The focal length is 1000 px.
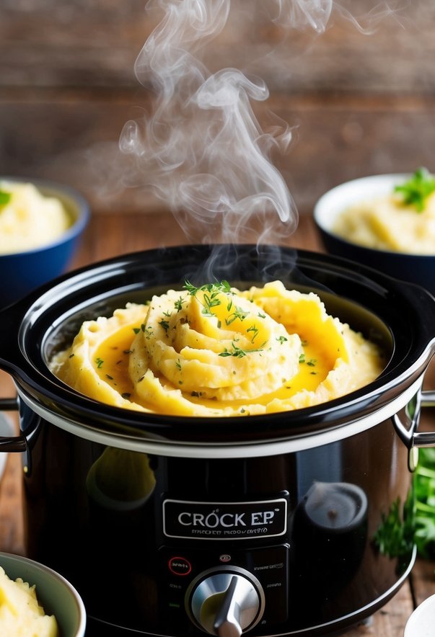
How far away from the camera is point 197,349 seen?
7.25 feet

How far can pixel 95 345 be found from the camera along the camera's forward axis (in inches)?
93.8

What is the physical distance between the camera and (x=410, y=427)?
2177 mm

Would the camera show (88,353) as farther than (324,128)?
No

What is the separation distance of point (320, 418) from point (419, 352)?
13.3 inches

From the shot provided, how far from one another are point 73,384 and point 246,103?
109 inches

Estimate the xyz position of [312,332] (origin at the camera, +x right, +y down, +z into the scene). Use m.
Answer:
(0.23, 0.03, 2.41)

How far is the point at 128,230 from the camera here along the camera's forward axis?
4572 millimetres

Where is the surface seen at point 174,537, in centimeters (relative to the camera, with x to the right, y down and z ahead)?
(-8, 44, 199)

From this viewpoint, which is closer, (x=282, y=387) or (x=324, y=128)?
(x=282, y=387)

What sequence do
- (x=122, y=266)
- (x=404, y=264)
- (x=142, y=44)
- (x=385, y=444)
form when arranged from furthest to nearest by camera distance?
1. (x=142, y=44)
2. (x=404, y=264)
3. (x=122, y=266)
4. (x=385, y=444)

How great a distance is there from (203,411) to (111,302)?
2.04 ft

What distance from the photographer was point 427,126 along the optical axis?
16.5 feet

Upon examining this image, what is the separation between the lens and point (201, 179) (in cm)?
437

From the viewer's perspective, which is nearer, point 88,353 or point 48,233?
point 88,353

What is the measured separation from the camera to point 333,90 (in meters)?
4.91

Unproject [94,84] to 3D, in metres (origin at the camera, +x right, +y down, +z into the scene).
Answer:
(-0.60, -1.13, 4.83)

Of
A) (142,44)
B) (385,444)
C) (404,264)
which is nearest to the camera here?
(385,444)

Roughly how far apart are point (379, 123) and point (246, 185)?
0.99 m

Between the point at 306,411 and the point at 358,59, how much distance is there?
10.9 feet

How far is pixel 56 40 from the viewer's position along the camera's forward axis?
4723 mm

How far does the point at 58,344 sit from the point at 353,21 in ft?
9.44

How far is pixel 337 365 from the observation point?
7.32 ft
